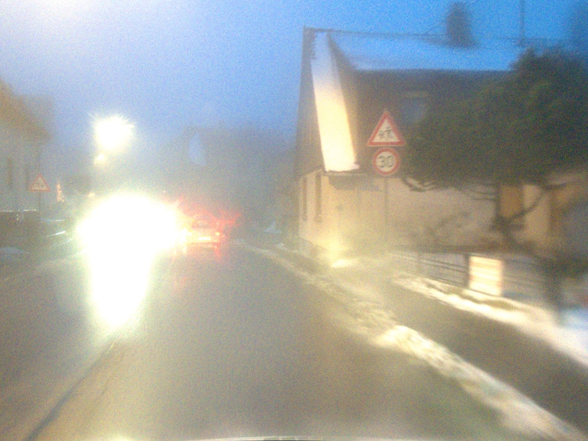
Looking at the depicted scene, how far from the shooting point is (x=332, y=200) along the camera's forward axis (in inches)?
648

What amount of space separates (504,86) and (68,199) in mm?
17894

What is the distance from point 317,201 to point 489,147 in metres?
9.14

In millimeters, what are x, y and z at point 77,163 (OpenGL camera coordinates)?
(-8461, 2115, -22977)

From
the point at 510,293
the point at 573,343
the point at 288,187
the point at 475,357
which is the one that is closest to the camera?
the point at 475,357

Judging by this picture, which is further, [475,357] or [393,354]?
[393,354]

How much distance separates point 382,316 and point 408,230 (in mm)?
8416

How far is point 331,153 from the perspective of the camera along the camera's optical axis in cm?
1665

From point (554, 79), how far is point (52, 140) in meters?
18.6

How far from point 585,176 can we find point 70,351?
8.68 m

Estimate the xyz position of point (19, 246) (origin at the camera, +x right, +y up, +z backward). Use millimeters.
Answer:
(-10390, -944, -22208)

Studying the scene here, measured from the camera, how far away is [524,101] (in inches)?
406

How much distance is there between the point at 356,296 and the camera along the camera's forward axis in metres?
10.7

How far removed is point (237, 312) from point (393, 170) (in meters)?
5.50

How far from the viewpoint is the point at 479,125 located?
34.0 feet

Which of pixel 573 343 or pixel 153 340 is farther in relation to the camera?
pixel 153 340

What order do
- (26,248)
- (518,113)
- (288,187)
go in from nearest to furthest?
(518,113), (26,248), (288,187)

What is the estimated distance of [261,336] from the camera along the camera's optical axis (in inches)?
298

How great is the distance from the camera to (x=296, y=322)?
8561mm

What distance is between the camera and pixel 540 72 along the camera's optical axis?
369 inches

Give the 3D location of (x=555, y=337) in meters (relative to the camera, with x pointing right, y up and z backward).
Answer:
(3.04, -1.30, -7.00)

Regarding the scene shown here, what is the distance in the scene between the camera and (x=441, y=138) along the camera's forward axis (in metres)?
12.1

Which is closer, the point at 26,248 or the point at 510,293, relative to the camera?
the point at 510,293
